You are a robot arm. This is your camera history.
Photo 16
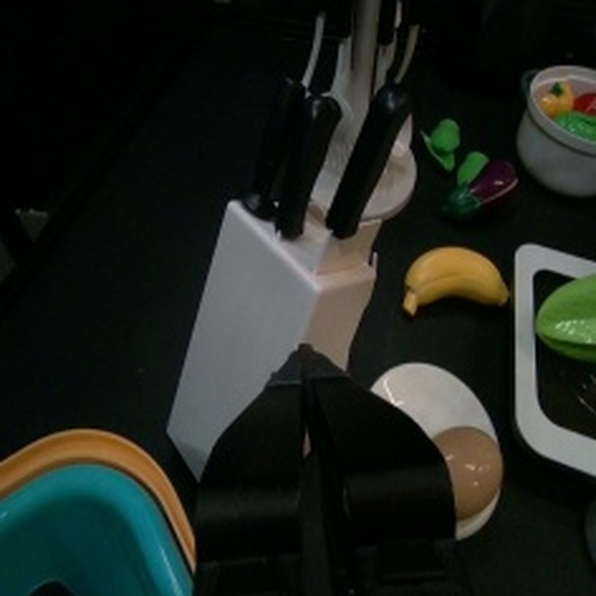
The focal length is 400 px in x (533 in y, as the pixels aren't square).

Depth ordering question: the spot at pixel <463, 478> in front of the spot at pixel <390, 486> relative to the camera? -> No
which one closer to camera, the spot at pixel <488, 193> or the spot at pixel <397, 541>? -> The spot at pixel <397, 541>
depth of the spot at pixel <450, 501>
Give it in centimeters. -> Around 7.1 centimeters
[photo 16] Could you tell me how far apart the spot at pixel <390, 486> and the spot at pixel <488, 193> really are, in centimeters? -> Around 37.0 centimeters
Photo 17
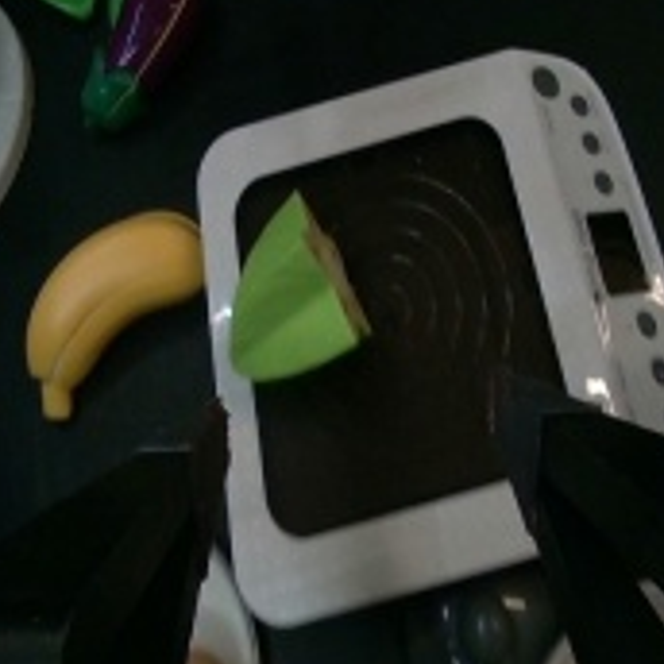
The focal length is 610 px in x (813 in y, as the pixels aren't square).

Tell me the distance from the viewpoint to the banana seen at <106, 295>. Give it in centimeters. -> Around 26.0 centimeters
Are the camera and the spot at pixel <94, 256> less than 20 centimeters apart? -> No
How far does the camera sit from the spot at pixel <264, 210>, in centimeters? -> Around 25.0 centimeters
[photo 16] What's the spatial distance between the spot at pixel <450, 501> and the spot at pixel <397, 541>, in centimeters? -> Around 1.1 centimeters
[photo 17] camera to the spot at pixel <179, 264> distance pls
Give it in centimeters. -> Around 26.0 centimeters
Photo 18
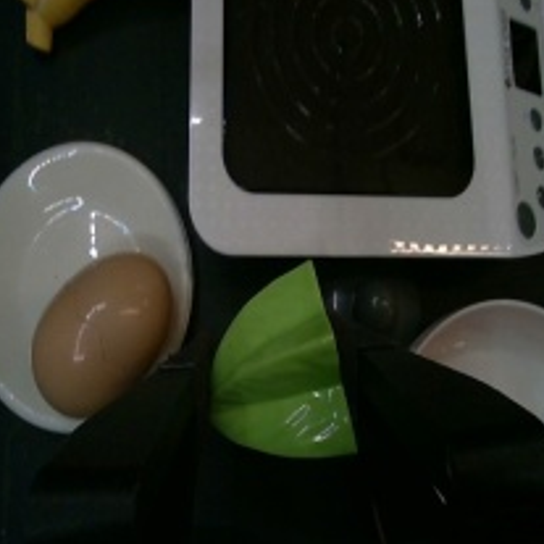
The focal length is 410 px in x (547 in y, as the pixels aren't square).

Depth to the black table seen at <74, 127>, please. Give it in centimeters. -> Around 20.6 centimeters
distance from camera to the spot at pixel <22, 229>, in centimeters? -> Around 18.9 centimeters
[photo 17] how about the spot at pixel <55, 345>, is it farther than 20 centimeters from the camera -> Yes
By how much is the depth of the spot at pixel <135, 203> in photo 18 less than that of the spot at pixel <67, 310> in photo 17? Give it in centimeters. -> 6.5 centimeters
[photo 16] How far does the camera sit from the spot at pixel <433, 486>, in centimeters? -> Around 7.1 centimeters
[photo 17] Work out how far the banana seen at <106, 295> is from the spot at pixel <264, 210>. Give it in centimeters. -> Around 7.4 centimeters
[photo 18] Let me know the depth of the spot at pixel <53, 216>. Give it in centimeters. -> Around 19.1 centimeters
